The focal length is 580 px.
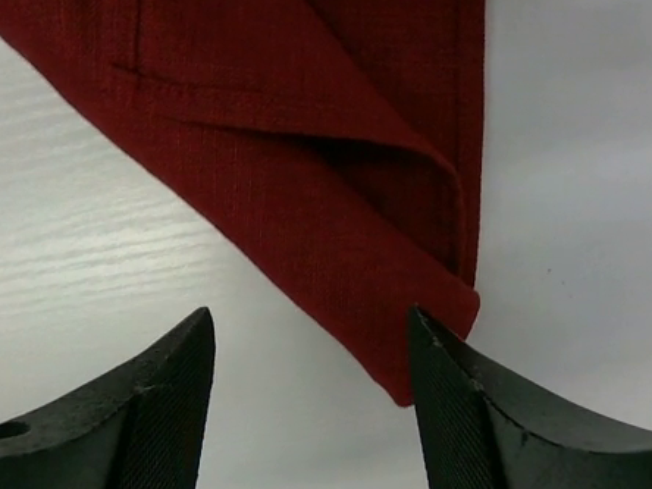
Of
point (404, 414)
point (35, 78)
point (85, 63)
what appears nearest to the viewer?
point (85, 63)

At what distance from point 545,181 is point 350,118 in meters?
0.08

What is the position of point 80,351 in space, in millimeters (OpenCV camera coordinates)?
(-93, 41, 215)

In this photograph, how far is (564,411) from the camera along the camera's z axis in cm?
8.5

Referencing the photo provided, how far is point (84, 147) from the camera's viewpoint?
0.20 meters

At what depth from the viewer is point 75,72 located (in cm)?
16.6

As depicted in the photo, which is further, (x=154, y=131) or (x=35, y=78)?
(x=35, y=78)

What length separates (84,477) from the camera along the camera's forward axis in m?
0.07

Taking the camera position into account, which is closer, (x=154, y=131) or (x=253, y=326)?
(x=154, y=131)

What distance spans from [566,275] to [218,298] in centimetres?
13.1

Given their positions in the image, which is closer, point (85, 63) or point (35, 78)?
point (85, 63)

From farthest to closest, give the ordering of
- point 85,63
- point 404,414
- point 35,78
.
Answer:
point 404,414 > point 35,78 > point 85,63

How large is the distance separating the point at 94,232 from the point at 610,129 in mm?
189

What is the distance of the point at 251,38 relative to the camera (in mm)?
165

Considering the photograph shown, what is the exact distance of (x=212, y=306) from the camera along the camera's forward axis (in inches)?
8.41

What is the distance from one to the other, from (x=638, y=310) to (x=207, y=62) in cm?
18.3

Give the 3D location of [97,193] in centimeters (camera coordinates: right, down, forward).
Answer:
(-8.2, -1.8, 20.3)

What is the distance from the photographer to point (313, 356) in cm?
22.0

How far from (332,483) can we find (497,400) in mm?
162

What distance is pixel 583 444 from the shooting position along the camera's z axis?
2.71 inches

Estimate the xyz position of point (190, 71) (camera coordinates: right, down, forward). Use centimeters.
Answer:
(-3.9, -4.9, 16.2)

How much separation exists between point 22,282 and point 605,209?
21.7 centimetres

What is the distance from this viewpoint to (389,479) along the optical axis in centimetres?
23.3
